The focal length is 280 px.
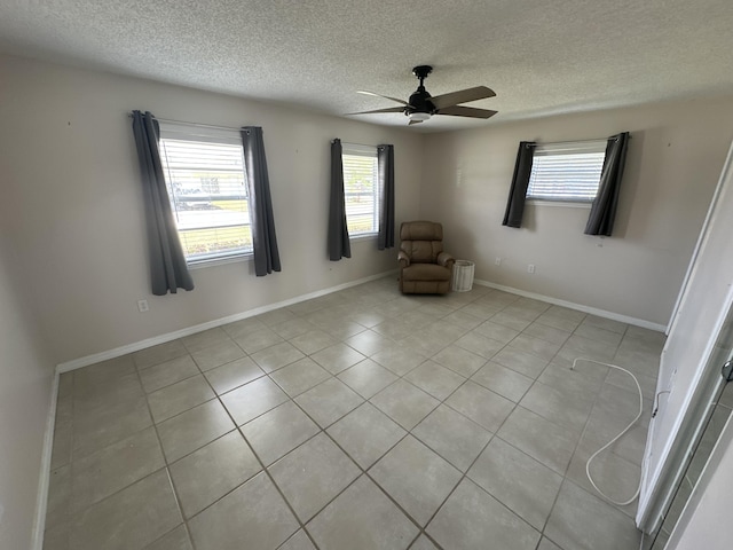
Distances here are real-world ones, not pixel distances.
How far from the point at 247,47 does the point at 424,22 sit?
1106 millimetres

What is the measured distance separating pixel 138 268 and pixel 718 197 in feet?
17.4

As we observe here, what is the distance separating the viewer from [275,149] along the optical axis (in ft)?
10.7

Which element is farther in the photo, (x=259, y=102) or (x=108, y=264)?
(x=259, y=102)

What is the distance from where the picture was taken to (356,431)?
1852 mm

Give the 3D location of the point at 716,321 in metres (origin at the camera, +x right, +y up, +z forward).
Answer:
(1.49, -0.20, 1.21)

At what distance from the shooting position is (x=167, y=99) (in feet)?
8.25

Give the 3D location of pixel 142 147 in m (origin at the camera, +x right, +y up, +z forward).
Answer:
(-1.87, 1.06, 2.37)

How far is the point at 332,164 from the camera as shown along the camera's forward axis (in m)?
3.73

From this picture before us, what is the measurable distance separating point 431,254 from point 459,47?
2905mm

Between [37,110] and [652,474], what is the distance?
4359mm

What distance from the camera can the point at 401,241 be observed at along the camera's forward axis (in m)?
4.54

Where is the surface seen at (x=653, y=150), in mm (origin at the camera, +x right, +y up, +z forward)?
(2971, 1287, 2949)

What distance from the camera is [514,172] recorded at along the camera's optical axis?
3.84 meters

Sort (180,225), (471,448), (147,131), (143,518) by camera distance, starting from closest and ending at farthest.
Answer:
1. (143,518)
2. (471,448)
3. (147,131)
4. (180,225)

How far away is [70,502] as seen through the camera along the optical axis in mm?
1425

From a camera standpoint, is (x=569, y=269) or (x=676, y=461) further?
(x=569, y=269)

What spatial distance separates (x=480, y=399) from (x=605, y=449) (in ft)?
2.42

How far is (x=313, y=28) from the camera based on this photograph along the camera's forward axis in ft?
5.14

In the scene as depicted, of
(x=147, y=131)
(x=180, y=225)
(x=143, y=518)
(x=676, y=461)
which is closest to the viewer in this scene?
(x=676, y=461)

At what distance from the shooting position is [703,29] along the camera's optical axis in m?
1.47

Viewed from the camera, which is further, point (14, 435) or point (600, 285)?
point (600, 285)

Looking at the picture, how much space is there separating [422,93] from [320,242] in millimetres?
2331
